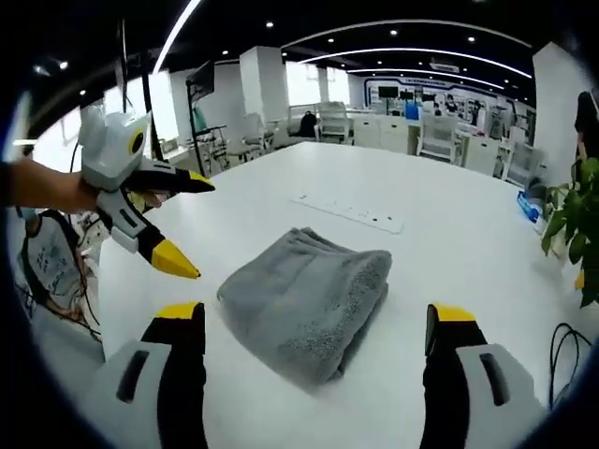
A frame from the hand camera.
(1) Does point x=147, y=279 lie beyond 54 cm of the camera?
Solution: nope
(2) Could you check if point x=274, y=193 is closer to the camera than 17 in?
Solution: nope
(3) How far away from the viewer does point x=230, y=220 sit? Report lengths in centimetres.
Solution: 46.3
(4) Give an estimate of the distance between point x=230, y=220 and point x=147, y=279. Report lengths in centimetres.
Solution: 25.4
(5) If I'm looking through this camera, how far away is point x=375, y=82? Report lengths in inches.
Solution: 227.3
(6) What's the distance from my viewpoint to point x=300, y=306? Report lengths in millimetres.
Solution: 211
